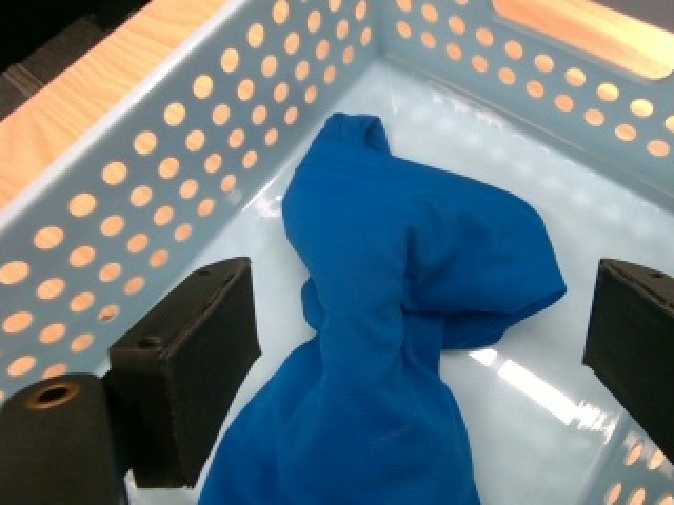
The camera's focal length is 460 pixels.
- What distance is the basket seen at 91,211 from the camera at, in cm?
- 17 cm.
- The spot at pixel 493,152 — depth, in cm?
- 22 cm.
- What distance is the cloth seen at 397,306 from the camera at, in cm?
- 14 cm.
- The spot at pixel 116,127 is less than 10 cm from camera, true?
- Nope.
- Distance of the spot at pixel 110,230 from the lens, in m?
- 0.18 m.
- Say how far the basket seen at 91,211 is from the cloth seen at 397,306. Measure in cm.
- 11 cm.
